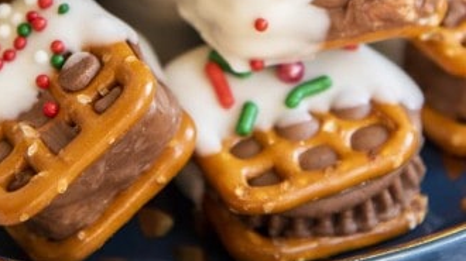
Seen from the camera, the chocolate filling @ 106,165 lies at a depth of 18.9 centimetres.
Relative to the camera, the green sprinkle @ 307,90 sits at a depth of 20.1 centimetres.
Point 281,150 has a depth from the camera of 19.5 centimetres.
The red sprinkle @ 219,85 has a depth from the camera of 20.3 centimetres.
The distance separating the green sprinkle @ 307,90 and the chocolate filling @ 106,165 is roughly 2.7 centimetres.
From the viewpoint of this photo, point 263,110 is 20.0 centimetres away.
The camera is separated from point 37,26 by 19.9 centimetres.
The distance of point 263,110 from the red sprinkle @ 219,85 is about 0.6 centimetres.
